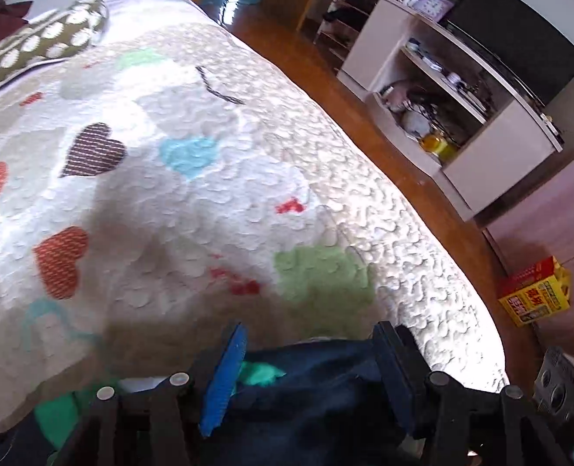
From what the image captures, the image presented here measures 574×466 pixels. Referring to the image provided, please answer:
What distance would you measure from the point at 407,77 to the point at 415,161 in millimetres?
572

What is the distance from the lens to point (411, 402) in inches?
2.34

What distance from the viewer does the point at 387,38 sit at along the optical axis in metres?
1.08

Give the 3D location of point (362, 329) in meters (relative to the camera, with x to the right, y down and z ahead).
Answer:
(0.059, 0.076, 0.196)

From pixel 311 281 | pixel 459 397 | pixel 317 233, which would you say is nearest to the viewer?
pixel 459 397

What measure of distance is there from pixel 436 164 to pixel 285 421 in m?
1.41

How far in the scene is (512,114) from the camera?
756 millimetres

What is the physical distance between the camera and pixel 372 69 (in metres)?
1.25

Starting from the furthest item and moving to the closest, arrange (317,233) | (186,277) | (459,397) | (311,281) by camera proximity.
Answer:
(317,233)
(311,281)
(186,277)
(459,397)

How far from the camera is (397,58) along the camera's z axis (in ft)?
3.73

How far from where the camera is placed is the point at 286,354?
134 millimetres

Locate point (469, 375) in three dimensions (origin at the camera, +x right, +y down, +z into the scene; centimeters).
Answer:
(18.9, 14.6, 20.2)

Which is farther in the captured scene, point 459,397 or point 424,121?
point 424,121

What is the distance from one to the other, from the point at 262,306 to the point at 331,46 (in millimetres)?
2193

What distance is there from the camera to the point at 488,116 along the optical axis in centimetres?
90.6

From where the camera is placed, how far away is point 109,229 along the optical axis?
180mm

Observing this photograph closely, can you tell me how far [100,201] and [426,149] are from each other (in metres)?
1.41

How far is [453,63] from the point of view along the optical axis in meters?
1.11

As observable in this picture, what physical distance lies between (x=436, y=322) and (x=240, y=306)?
18.2 centimetres

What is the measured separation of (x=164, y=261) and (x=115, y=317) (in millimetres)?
55

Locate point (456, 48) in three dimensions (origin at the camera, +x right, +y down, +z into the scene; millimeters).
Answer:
(941, -1119, 1053)

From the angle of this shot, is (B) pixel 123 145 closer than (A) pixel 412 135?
Yes

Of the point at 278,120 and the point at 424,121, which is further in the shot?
the point at 424,121
